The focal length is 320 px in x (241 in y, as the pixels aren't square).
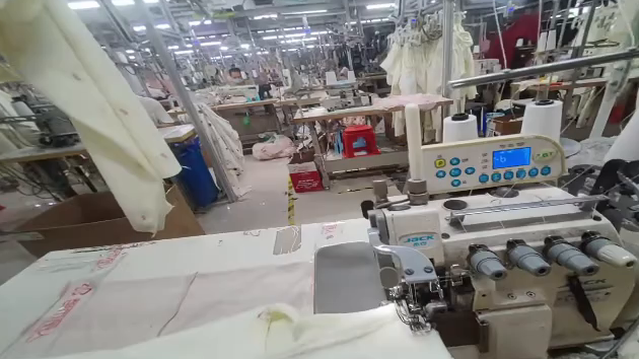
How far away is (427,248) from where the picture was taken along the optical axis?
0.835 ft

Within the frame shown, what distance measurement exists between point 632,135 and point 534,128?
125mm

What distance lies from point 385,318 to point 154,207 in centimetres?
75.0

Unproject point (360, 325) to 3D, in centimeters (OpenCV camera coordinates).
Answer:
(3.8, 17.7, 27.1)

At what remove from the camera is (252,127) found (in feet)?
14.151

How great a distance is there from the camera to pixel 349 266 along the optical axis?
400 millimetres

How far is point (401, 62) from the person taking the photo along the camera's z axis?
107.09 inches

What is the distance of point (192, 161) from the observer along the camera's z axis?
106.00 inches

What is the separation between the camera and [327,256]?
0.408 metres

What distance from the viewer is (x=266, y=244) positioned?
2.166ft

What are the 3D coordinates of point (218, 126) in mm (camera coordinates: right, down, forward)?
(-768, -540, 2659)

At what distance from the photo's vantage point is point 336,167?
3294mm

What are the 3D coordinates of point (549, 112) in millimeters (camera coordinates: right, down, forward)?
(364, -140, 476)

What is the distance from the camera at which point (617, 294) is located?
272 mm
